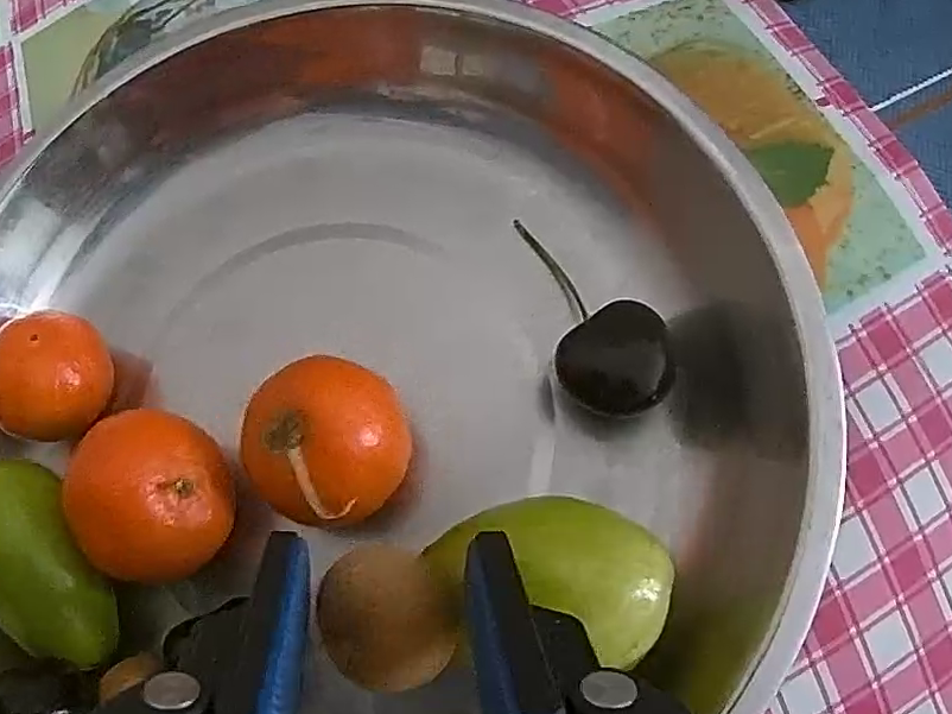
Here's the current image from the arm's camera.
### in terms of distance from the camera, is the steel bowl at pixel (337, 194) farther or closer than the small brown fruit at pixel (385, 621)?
farther

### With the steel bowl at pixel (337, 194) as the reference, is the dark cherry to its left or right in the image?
right

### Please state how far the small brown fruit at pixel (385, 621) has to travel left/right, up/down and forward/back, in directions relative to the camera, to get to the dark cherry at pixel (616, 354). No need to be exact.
50 millimeters right, 45 millimeters up, 33 millimeters forward

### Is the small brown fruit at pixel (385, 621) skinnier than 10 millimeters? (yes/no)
no

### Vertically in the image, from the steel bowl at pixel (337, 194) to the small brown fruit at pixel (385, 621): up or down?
down

